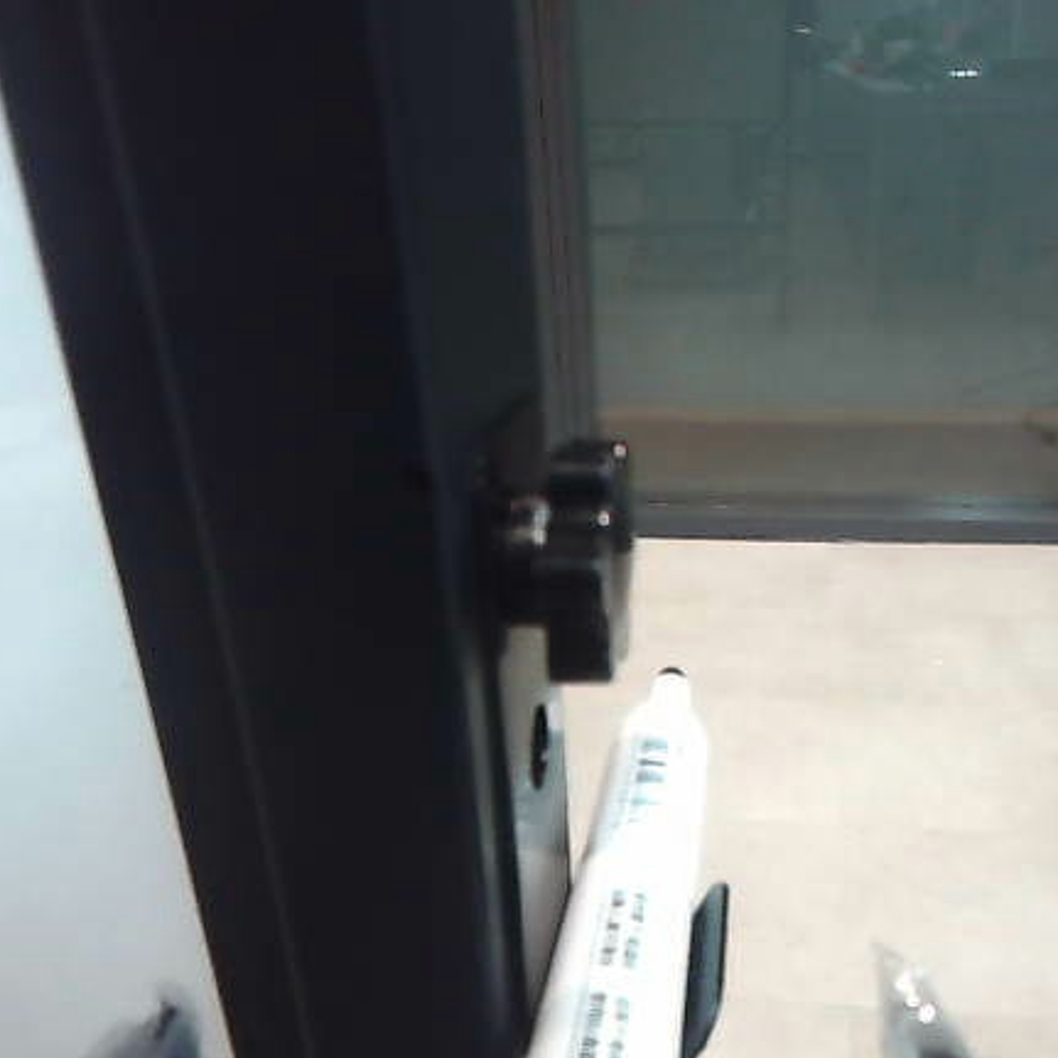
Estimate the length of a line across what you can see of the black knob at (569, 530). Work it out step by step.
Real size ≈ 2.2 cm
Edges: (569, 443), (569, 681)
Size in pixels = 681 − 443 = 238 px
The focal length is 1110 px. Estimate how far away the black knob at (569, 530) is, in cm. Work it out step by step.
Distance = focal length × real size / size in pixels = 1110 × 2.2 / 238 = 10.3 cm
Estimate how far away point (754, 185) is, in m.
1.940
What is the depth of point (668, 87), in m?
1.879
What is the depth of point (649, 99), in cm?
188.8
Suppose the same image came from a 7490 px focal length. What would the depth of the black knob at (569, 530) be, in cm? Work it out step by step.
Distance = focal length × real size / size in pixels = 7490 × 2.2 / 238 = 69.2 cm
